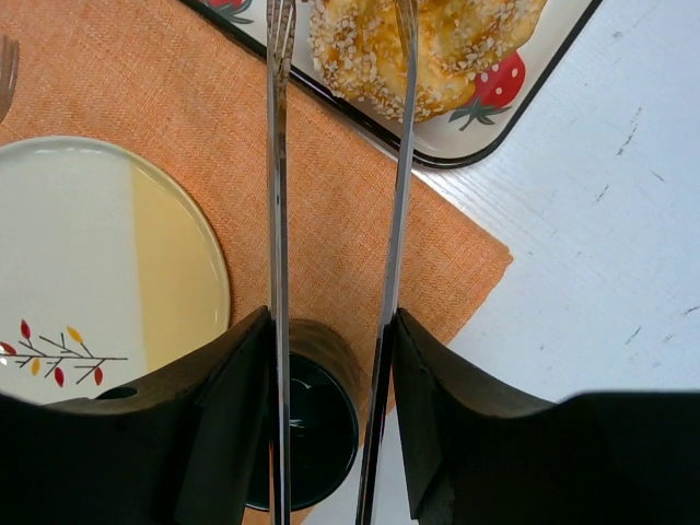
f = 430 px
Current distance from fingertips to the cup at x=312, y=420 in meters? My estimate: 0.096 m.
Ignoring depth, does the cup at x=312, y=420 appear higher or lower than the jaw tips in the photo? In the photo, the cup at x=312, y=420 appears lower than the jaw tips.
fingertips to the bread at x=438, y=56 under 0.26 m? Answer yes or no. yes
